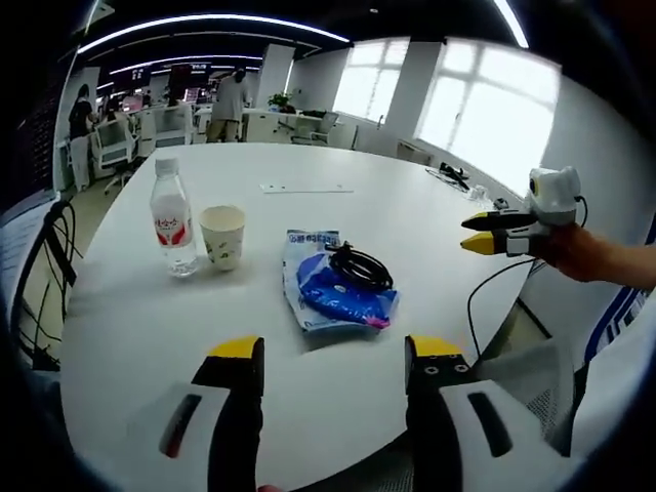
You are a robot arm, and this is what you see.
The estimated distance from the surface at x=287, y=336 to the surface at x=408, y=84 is 359.8 cm.
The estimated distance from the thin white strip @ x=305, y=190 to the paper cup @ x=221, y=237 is 38.4 cm.
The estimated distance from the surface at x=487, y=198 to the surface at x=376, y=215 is 154.6 cm.
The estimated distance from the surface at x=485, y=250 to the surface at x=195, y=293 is 39.8 cm.
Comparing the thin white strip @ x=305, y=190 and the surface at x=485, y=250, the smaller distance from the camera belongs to the surface at x=485, y=250.
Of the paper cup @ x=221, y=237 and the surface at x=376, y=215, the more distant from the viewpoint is the surface at x=376, y=215.
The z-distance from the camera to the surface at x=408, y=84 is 250.1 cm.
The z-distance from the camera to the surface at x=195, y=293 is 25.4 cm.
